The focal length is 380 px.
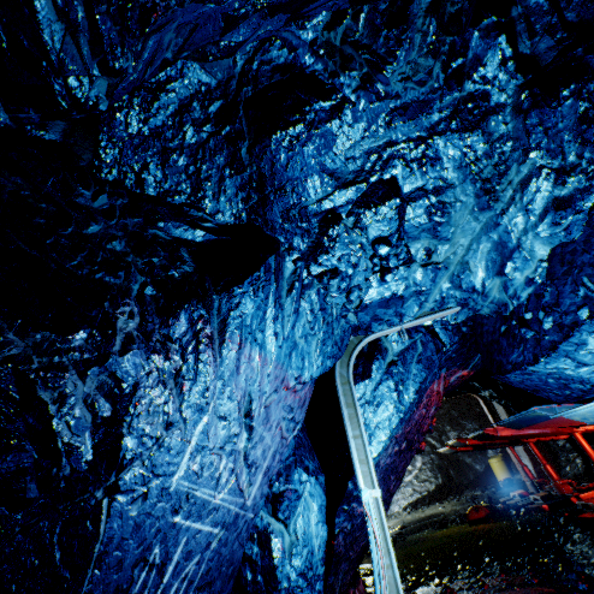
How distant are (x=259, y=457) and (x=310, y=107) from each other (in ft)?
9.76

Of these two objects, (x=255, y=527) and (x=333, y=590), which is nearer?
(x=255, y=527)

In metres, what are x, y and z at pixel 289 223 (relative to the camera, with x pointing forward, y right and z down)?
(3.25, -0.07, -0.62)

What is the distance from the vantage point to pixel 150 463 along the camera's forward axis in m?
2.37

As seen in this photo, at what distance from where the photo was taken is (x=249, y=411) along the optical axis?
3.31 meters

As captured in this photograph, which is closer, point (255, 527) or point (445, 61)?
point (445, 61)

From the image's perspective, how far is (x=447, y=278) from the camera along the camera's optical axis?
4431 mm

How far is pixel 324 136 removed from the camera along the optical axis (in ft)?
9.38

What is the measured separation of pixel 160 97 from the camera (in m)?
2.37

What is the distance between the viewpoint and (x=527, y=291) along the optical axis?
408cm

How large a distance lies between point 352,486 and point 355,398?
1097mm

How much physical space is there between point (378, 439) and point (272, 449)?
1.47 metres

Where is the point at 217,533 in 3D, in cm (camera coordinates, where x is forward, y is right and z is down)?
(310, -65, 192)

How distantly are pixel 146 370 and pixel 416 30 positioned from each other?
264 cm

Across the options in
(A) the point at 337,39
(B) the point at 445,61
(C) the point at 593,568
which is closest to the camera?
(A) the point at 337,39

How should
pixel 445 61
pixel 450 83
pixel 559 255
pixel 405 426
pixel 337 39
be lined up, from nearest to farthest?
pixel 337 39 < pixel 445 61 < pixel 450 83 < pixel 559 255 < pixel 405 426

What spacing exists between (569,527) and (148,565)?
10118 millimetres

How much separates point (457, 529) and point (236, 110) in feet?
46.7

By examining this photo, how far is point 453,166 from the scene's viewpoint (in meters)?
3.39

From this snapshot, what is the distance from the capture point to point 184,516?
272cm

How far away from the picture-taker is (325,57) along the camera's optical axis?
8.32ft

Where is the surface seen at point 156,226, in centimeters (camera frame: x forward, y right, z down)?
(262, -95, -47)

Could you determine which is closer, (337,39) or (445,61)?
(337,39)
